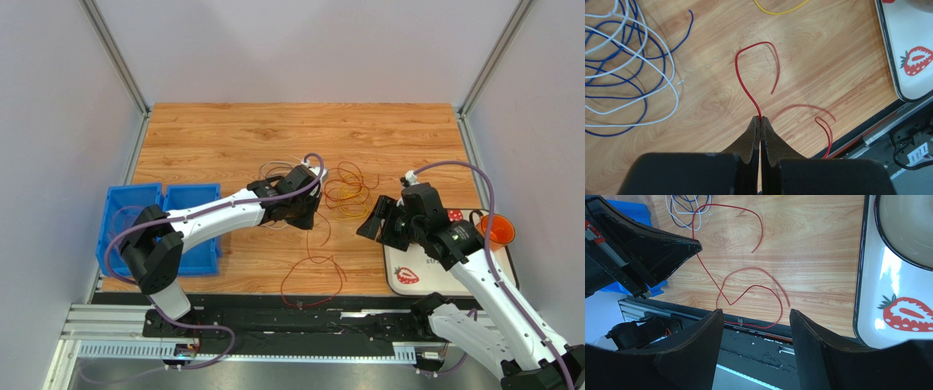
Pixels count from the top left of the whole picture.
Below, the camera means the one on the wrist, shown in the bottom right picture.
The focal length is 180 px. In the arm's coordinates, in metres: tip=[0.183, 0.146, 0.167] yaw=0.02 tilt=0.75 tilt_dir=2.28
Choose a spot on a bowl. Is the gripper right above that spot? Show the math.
Bowl: at (907, 227)
Where the gripper would land: (807, 275)
Gap right in the image ≈ 0.105 m
Gap up in the image ≈ 0.069 m
Image right, in the arm's axes = (cos(yaw), sin(yaw)) = (cos(0.02), sin(0.02)) = (1.000, 0.020)
Image up, in the arm's axes = (-sin(yaw), cos(yaw)) = (-0.020, 1.000)
Move = gap right × image right + gap up × image up = 0.105 × (1.000, 0.020) + 0.069 × (-0.020, 1.000) = (0.104, 0.071) m
Goal = tip + move = (0.183, 0.146) + (0.104, 0.071) = (0.287, 0.217) m
Length of the move = √(0.104² + 0.071²) = 0.126 m
Lined up (within 0.02 m)? 0.126 ≥ 0.02, so no
